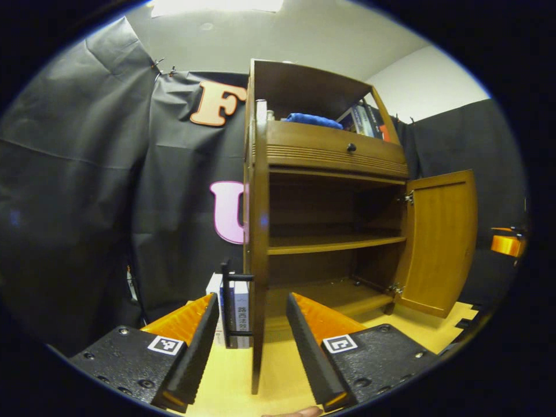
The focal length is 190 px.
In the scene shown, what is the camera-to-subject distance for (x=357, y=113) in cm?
64.2

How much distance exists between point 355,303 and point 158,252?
73.8 cm

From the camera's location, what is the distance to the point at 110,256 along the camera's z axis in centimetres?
34.7

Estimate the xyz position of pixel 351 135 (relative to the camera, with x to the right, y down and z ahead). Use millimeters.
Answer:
(224, -241, 477)

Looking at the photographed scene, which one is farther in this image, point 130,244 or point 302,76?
point 302,76

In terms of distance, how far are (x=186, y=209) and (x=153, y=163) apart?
0.762 ft

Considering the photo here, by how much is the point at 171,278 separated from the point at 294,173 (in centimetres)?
59.4

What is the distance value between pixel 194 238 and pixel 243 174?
35.6 cm

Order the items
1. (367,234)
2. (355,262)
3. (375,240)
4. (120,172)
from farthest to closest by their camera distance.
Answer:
(355,262), (367,234), (375,240), (120,172)

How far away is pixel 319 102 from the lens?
76.1 centimetres

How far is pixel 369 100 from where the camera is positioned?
0.676 m

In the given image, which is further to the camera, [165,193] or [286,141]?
[165,193]

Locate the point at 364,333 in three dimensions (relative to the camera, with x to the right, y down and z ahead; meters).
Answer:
(0.050, 0.074, 0.069)

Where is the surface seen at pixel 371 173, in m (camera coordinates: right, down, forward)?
(0.269, -0.112, 0.472)

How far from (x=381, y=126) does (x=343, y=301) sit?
2.607 ft

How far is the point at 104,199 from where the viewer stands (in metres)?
0.314

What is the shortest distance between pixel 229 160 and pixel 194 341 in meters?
0.765

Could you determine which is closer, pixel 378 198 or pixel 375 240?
pixel 375 240

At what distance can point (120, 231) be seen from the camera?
385 mm

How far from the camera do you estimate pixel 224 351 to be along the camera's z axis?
392 millimetres

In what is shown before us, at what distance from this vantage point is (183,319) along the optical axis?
0.283 feet

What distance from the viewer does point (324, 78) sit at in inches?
22.82

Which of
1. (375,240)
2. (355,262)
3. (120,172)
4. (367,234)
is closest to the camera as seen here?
(120,172)
